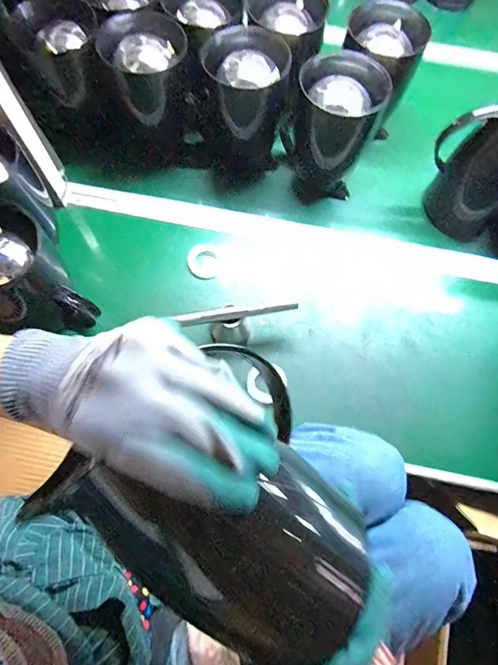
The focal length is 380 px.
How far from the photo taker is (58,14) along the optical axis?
0.600 meters

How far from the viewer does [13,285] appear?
46.2 centimetres

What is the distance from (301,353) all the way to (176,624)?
37.7cm

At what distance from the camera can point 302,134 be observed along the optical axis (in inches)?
25.95

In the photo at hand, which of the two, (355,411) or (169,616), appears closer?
(169,616)

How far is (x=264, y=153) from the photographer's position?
2.273 ft

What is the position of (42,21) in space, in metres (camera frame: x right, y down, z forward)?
(-0.319, -0.479, 0.588)

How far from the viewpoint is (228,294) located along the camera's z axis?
2.072 feet

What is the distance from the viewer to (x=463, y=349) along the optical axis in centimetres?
60.4

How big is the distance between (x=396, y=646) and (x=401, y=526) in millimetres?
103

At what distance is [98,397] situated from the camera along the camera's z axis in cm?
17.4

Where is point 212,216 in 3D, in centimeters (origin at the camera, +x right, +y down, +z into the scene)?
(-6.5, -20.8, 68.3)

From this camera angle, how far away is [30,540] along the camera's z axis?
384 mm

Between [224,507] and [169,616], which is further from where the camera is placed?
[169,616]

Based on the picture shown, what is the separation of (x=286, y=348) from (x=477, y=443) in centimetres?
31.2

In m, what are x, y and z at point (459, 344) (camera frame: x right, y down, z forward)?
(0.336, 0.020, 0.608)

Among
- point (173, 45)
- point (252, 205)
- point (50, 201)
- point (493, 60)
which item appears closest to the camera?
point (173, 45)

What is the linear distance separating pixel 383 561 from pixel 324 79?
63.3 centimetres

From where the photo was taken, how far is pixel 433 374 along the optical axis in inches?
23.15

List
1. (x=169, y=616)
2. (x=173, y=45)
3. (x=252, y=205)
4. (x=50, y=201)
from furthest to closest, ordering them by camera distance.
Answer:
(x=252, y=205)
(x=50, y=201)
(x=173, y=45)
(x=169, y=616)

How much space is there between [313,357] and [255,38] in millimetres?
489

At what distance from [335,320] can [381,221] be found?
232 mm

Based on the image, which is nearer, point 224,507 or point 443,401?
point 224,507
